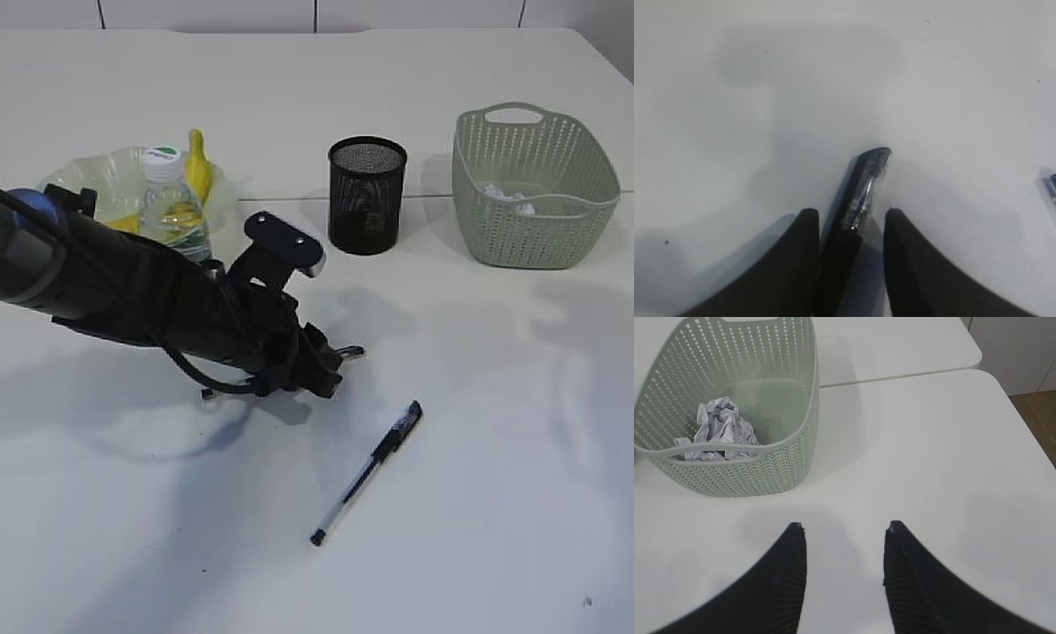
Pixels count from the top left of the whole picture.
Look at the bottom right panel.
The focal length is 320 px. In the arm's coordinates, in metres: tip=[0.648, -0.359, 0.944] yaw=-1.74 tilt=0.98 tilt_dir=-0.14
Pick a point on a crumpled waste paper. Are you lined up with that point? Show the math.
Crumpled waste paper: at (720, 426)
Where the gripper would land, going straight down: (849, 603)
Offset right in the image ≈ -0.127 m
Offset up in the image ≈ 0.164 m
Image right, in the arm's axes = (cos(yaw), sin(yaw)) = (cos(-1.74), sin(-1.74)) = (-0.168, -0.986)
Image up, in the arm's axes = (-sin(yaw), cos(yaw)) = (0.986, -0.168)
Move = offset right × image right + offset up × image up = -0.127 × (-0.168, -0.986) + 0.164 × (0.986, -0.168) = (0.183, 0.098) m
Target = tip + move = (0.648, -0.359) + (0.183, 0.098) = (0.831, -0.261) m
Distance to move = √(0.183² + 0.098²) = 0.208 m
Lined up (within 0.02 m)? 0.208 ≥ 0.02, so no
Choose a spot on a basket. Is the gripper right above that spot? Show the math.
Basket: at (733, 475)
Where the gripper would land, going straight down: (849, 603)
Offset right in the image ≈ -0.095 m
Offset up in the image ≈ 0.094 m
Image right, in the arm's axes = (cos(yaw), sin(yaw)) = (cos(-1.74), sin(-1.74)) = (-0.168, -0.986)
Image up, in the arm's axes = (-sin(yaw), cos(yaw)) = (0.986, -0.168)
Move = offset right × image right + offset up × image up = -0.095 × (-0.168, -0.986) + 0.094 × (0.986, -0.168) = (0.109, 0.078) m
Target = tip + move = (0.648, -0.359) + (0.109, 0.078) = (0.757, -0.281) m
Distance to move = √(0.109² + 0.078²) = 0.134 m
Lined up (within 0.02 m)? 0.134 ≥ 0.02, so no
